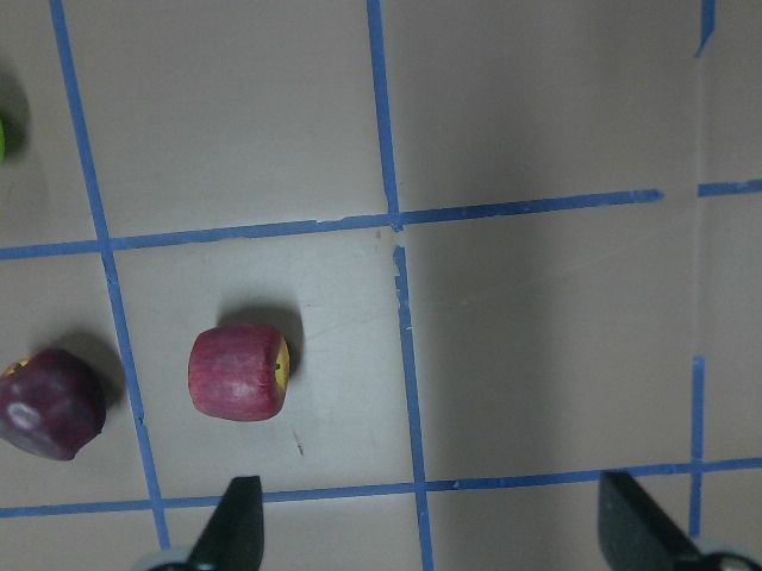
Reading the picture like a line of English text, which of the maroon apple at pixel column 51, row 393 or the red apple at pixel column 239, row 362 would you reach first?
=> The maroon apple
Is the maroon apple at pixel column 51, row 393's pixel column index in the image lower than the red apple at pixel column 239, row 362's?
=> Yes
